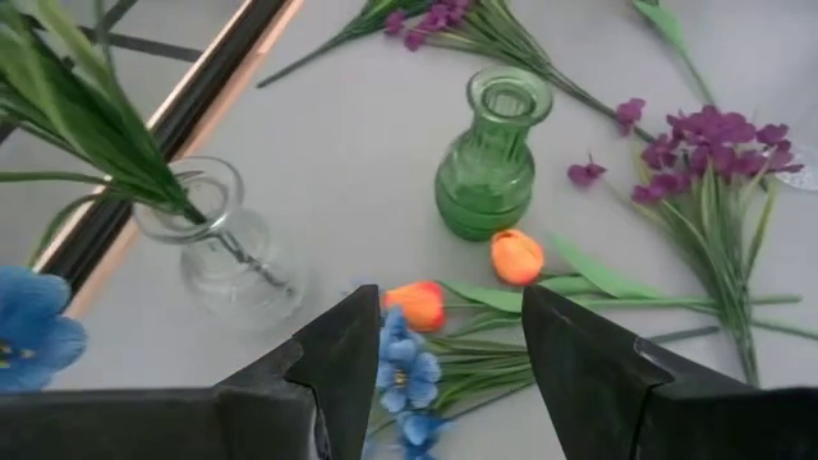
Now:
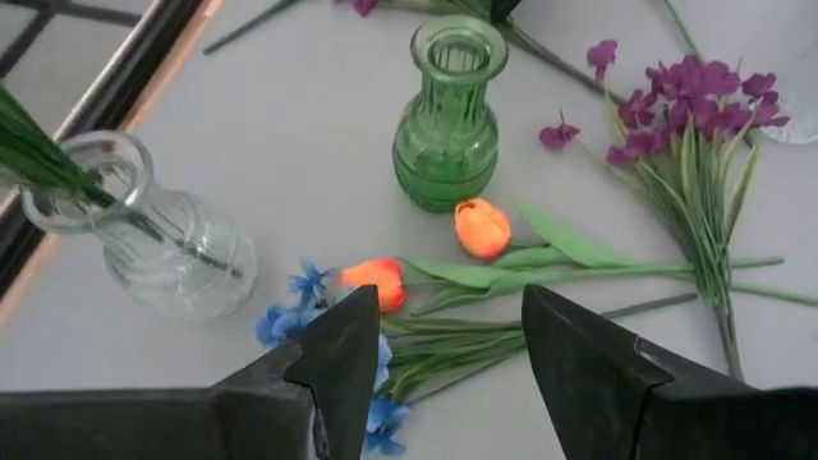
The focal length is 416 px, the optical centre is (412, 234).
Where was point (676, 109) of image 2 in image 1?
[696, 154]
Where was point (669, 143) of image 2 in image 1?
[690, 185]
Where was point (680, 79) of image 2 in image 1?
[699, 127]
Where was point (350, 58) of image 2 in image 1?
[391, 96]
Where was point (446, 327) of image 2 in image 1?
[483, 349]
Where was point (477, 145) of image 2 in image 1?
[516, 180]
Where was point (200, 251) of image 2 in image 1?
[263, 268]
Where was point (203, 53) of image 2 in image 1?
[257, 86]
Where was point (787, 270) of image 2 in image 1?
[806, 308]
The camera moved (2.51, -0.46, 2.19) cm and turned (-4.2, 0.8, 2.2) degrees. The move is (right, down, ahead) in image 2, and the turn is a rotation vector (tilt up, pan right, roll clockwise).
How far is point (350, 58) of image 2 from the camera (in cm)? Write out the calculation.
Match in image 1: (391, 96)
Lens distortion: small
With the camera's turn undone = (391, 96) rotated by (4.2, -0.8, -2.2) degrees = (378, 62)
Parallax in x = 378 - 350 = 28 px
Pixels from centre = 378 - 412 = -34 px
Depth = (focal length * move right - pixels from centre * move ahead) / parallax = (416 * 2.51 - (-34) * 2.19) / 28 = (1044.16 - (-74.46)) / 28 = 1118.62 / 28 = 40.0 cm
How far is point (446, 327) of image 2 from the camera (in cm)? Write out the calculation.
Match in image 1: (483, 349)
Lens distortion: small
With the camera's turn undone = (483, 349) rotated by (4.2, -0.8, -2.2) degrees = (480, 314)
Parallax in x = 480 - 446 = 34 px
Pixels from centre = 480 - 412 = 68 px
Depth = (focal length * move right - pixels from centre * move ahead) / parallax = (416 * 2.51 - 68 * 2.19) / 34 = (1044.16 - 148.92) / 34 = 895.24 / 34 = 26.3 cm
